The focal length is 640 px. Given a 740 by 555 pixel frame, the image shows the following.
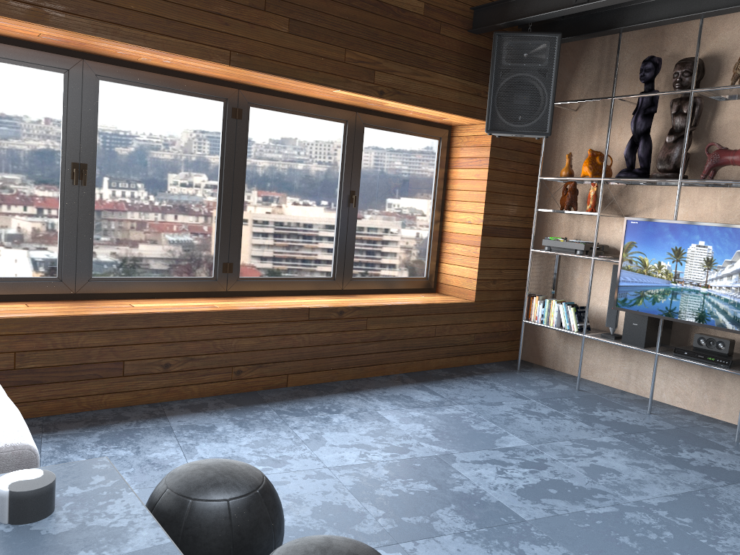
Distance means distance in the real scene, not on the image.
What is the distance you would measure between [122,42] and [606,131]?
3.54 metres

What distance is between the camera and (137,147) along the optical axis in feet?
12.8

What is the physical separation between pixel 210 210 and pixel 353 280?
1286 mm

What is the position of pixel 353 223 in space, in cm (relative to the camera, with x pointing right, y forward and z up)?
(-13, 491, 40)

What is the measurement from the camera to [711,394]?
4351 millimetres

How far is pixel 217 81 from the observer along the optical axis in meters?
4.13

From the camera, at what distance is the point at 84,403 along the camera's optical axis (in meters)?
3.45

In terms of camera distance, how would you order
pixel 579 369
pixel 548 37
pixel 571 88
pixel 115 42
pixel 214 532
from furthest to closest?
1. pixel 571 88
2. pixel 579 369
3. pixel 548 37
4. pixel 115 42
5. pixel 214 532

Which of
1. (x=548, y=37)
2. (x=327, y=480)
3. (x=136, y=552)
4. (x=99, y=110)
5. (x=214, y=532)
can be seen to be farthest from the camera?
(x=548, y=37)

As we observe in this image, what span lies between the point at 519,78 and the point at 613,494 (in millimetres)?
2789

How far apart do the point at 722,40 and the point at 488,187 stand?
185cm

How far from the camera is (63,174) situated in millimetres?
3656

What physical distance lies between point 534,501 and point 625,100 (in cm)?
332

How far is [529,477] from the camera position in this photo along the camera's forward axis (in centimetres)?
308

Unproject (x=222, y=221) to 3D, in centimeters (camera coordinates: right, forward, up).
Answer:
(-98, 427, 36)

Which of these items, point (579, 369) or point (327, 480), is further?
point (579, 369)

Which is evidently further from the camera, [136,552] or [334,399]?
[334,399]

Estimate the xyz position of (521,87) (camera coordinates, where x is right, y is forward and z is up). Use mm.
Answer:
(1141, 4832, 1420)

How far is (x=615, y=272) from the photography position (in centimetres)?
462

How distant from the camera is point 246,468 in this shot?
183cm

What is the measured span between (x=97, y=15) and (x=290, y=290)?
7.10 feet

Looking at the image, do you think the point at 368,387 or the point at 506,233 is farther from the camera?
the point at 506,233

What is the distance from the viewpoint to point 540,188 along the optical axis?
547cm
